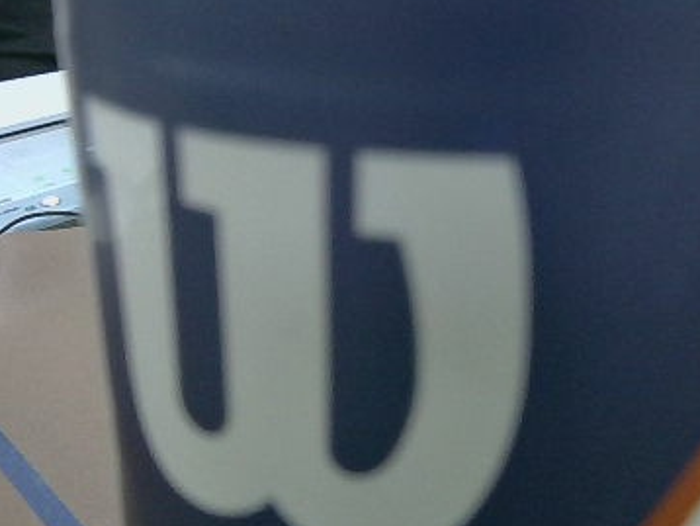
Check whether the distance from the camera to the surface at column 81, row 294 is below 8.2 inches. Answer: no
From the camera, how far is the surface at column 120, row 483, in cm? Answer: About 35.5 centimeters.
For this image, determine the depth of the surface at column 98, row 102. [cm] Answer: It's roughly 16.8 centimeters from the lens.
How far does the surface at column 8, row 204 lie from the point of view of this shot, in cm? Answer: 75.6 centimeters from the camera.
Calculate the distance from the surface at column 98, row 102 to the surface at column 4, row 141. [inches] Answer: Close to 30.9 inches.
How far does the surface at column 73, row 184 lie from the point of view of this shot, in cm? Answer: Somewhere near 79.2 centimeters.
